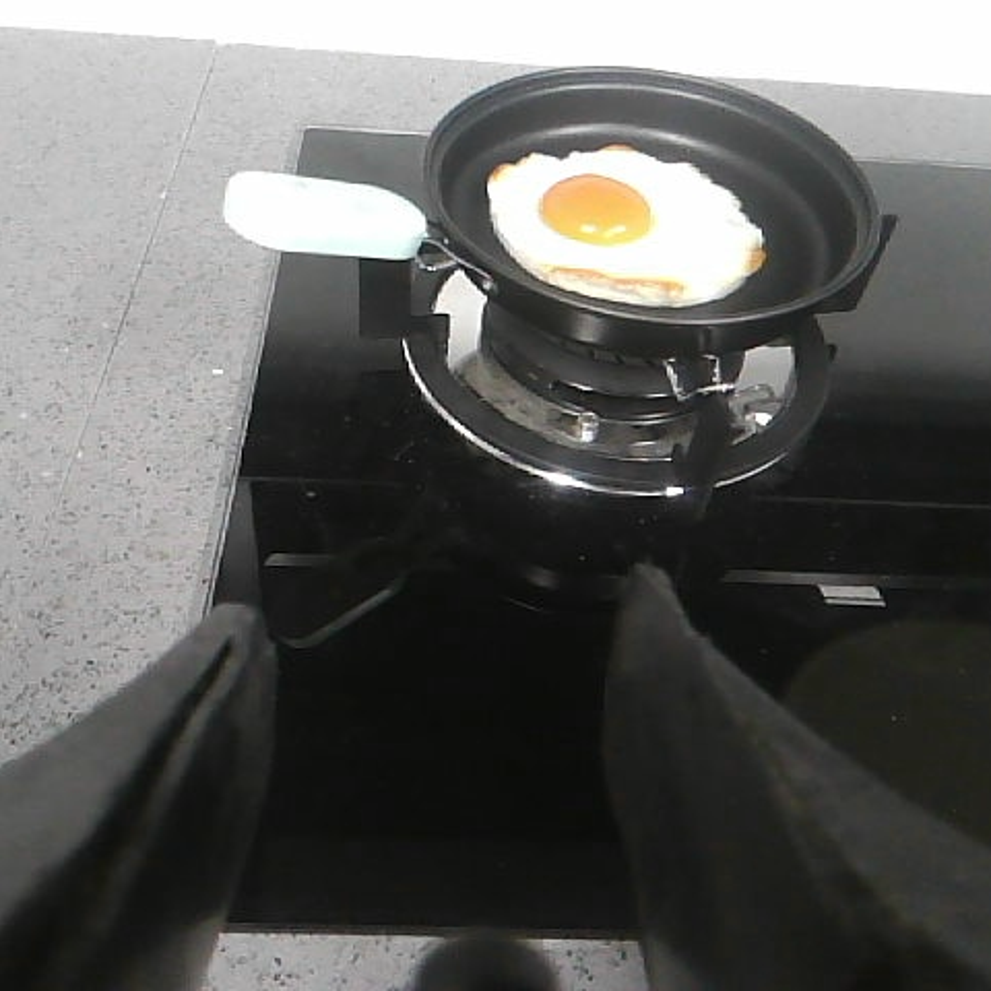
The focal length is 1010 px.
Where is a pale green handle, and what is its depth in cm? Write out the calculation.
Pixel: (283, 211)
Edge pixels: (226, 206), (425, 226)
Size in the image = √((425 − 226)² + (226 − 206)²) = 200 px
Physical size ≈ 6.2 cm
Depth = focal length × physical size / size in the image = 1010 × 6.2 / 200 = 31.3 cm
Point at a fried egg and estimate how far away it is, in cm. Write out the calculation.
Pixel: (622, 226)
Edge pixels: (491, 201), (761, 246)
Size in the image = √((761 − 491)² + (246 − 201)²) = 274 px
Physical size ≈ 10.1 cm
Depth = focal length × physical size / size in the image = 1010 × 10.1 / 274 = 37.2 cm
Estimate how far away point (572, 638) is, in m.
0.334
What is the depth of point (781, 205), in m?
0.399
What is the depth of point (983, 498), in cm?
38.9
